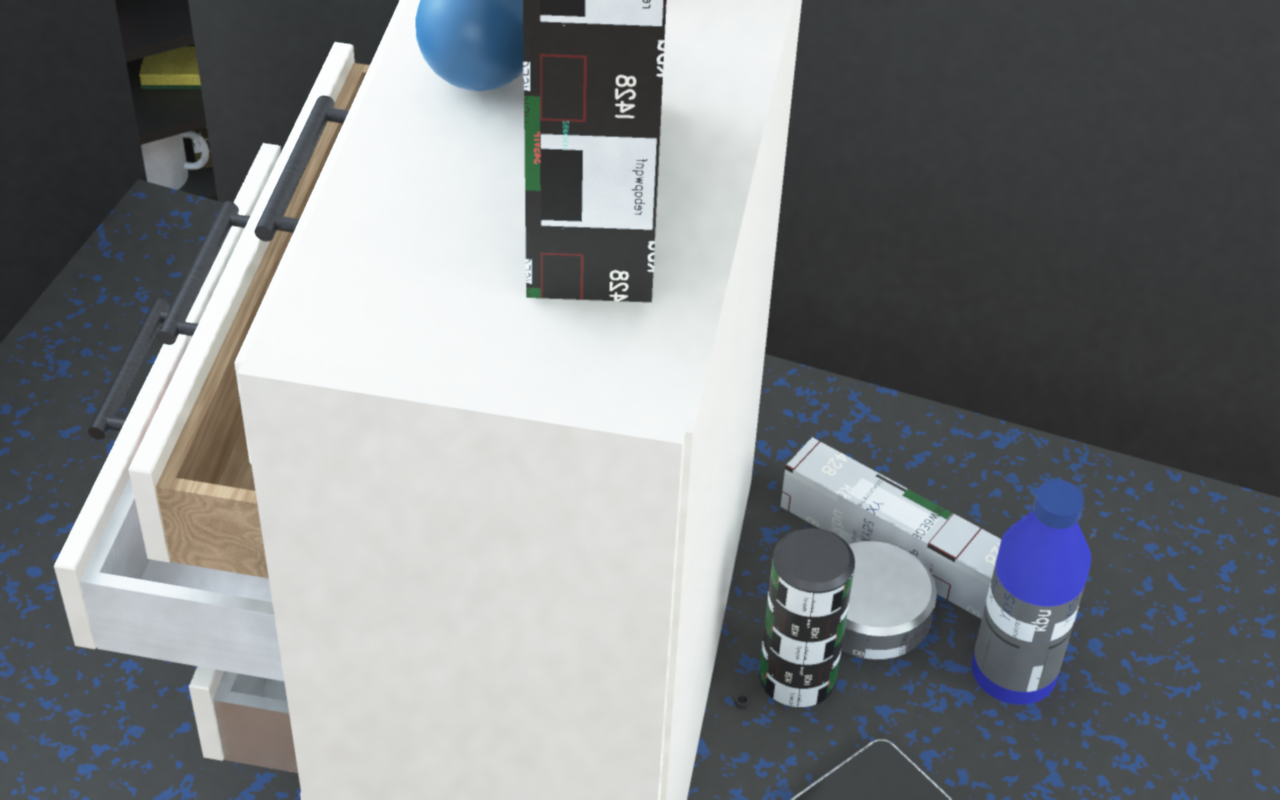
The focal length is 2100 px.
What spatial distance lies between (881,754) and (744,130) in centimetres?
48.8

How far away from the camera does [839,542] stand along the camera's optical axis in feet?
4.456

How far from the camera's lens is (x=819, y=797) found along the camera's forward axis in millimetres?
1371

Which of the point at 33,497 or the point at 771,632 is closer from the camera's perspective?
the point at 771,632

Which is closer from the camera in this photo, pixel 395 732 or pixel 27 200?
pixel 395 732

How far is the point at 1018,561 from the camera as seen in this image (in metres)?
1.351

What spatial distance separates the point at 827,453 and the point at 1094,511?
209mm

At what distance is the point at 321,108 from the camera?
3.885ft

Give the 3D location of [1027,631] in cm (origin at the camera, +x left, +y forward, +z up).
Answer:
(-25.5, 138.1, -15.2)

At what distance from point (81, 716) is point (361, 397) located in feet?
1.799

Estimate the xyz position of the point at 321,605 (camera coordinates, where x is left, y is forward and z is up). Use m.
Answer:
(0.165, 1.086, -0.106)

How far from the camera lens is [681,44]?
1.155m

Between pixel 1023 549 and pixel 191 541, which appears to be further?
pixel 1023 549

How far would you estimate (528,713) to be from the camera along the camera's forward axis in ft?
3.676

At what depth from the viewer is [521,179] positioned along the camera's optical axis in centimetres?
107.2

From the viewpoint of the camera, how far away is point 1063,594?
1.353 metres

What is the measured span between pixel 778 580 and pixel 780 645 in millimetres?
60
